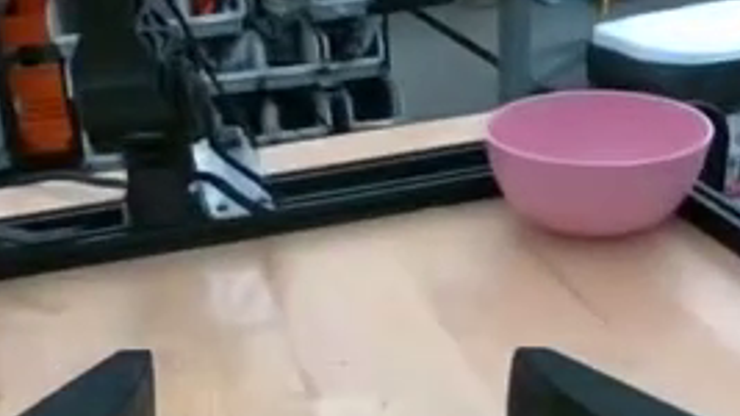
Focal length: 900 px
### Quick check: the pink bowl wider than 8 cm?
Yes.

